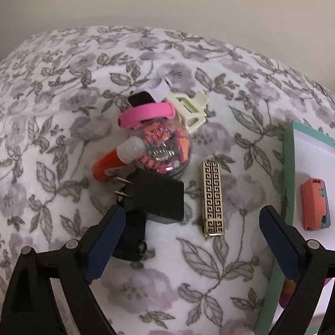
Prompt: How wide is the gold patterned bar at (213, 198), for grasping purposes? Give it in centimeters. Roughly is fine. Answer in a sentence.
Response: The physical width of the gold patterned bar at (213, 198) comes out to 2 centimeters.

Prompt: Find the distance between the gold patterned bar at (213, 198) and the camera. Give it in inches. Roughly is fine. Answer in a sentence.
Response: From the viewpoint of this photo, the gold patterned bar at (213, 198) is 7 inches away.

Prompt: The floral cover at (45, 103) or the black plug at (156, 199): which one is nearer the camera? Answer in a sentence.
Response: Looking at the floral cover at (45, 103) and the black plug at (156, 199), what sits nearer the lens is the black plug.

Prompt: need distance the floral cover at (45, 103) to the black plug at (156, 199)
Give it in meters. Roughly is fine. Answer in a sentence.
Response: From the floral cover at (45, 103) to the black plug at (156, 199) it is 0.27 meters.

